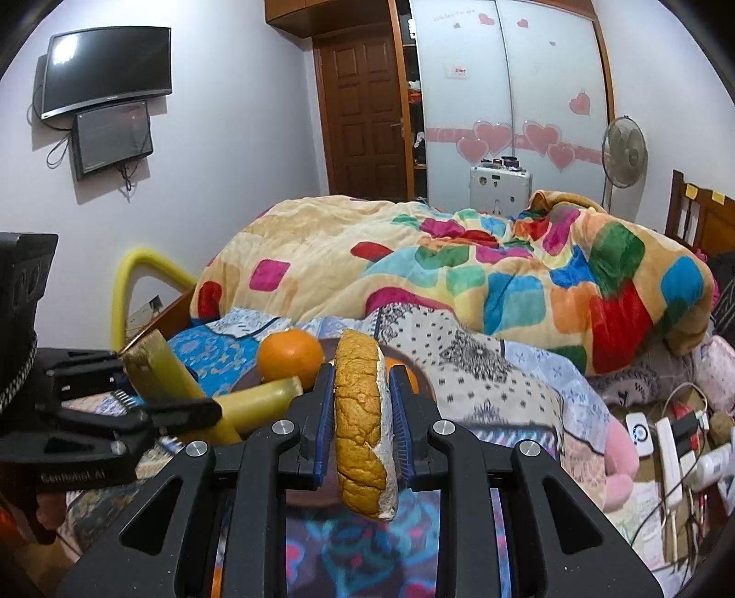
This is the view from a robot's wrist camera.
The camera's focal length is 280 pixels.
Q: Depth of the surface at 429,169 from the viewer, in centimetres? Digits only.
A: 178.2
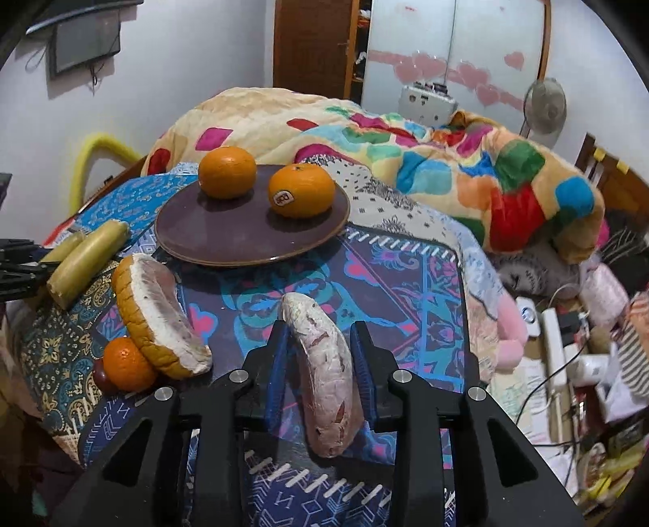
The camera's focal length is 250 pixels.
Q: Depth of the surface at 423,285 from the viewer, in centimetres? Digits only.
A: 19.1
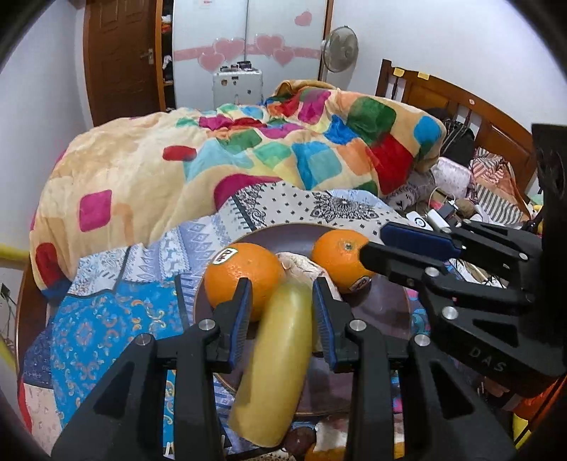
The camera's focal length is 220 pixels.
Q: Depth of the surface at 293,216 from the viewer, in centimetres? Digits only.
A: 33.5
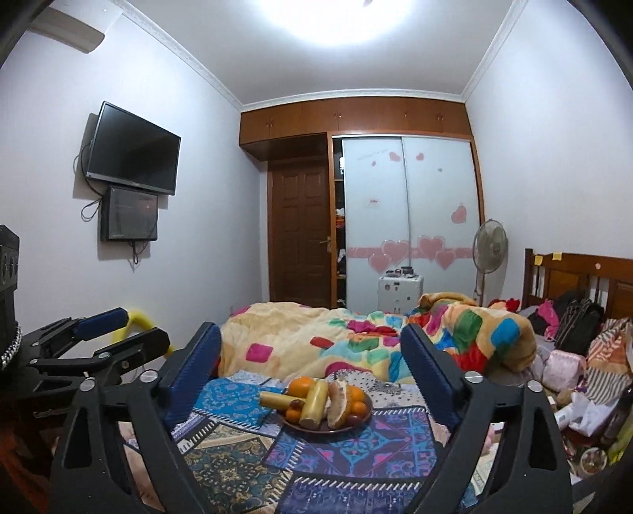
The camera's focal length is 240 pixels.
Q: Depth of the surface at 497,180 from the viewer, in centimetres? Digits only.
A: 159.8
